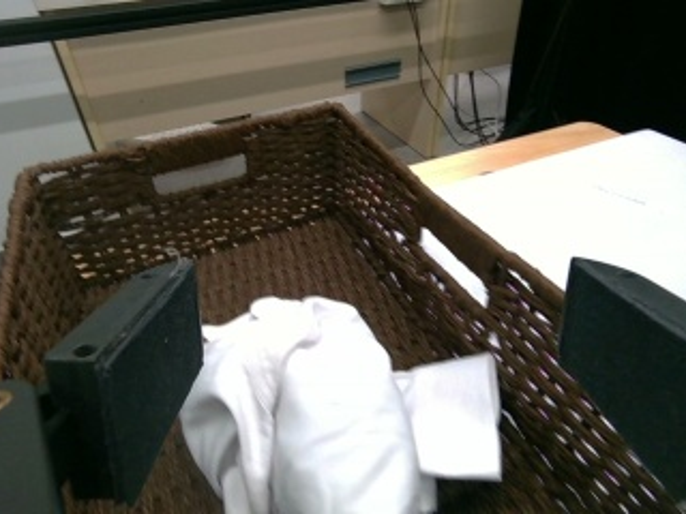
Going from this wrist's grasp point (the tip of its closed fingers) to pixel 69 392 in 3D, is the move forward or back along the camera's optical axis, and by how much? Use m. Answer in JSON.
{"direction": "back", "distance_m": 0.051}

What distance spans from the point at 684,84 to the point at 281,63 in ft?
3.57

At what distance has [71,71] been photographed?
1173 millimetres

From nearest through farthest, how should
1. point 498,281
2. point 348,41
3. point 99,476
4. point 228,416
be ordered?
point 99,476, point 228,416, point 498,281, point 348,41

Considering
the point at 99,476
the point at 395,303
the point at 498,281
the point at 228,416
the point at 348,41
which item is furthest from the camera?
the point at 348,41

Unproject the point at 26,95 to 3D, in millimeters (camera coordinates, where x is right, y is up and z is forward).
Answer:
(-788, 403, 1132)

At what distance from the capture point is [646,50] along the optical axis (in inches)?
50.02

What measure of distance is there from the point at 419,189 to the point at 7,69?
1.22 metres

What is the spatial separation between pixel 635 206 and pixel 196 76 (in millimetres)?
1191

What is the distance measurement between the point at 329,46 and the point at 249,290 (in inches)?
48.35

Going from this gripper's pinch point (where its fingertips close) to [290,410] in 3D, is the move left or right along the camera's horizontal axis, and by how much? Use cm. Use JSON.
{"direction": "left", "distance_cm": 3.2}

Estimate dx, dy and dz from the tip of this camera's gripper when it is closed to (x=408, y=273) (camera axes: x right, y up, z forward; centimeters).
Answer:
(4.3, -0.5, 24.5)

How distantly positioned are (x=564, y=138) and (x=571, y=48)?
103.8cm

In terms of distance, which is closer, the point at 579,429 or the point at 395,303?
the point at 579,429

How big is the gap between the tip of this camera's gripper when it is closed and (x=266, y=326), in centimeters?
15.7

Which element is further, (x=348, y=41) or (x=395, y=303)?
(x=348, y=41)

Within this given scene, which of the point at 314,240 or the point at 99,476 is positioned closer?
the point at 99,476

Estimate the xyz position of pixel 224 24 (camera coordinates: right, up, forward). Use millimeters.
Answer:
(-327, 640, 1267)

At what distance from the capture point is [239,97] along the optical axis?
1.40m

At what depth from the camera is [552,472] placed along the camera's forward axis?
0.27m

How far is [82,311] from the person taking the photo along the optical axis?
0.38 metres

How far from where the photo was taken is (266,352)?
0.789 ft

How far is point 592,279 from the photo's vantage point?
86mm

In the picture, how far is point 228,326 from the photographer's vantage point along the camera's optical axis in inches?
11.49

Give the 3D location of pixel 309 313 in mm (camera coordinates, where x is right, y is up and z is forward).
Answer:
(-18, -31, 255)

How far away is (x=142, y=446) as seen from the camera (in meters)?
0.07

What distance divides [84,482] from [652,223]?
53.4cm
